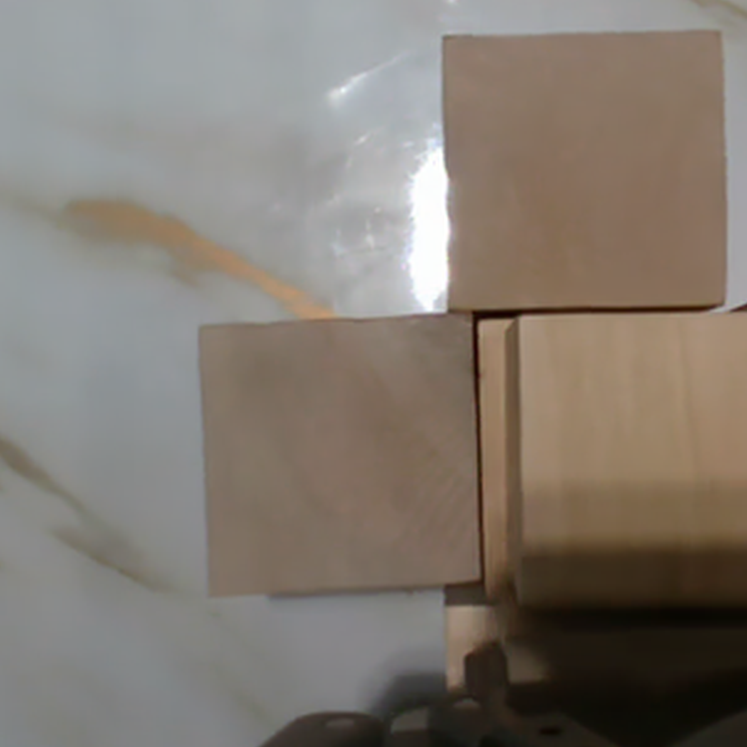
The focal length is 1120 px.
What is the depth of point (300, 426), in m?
0.23
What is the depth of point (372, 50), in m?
0.29
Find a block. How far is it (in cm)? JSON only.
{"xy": [584, 112], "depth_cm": 23.3}
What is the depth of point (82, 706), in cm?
29.7
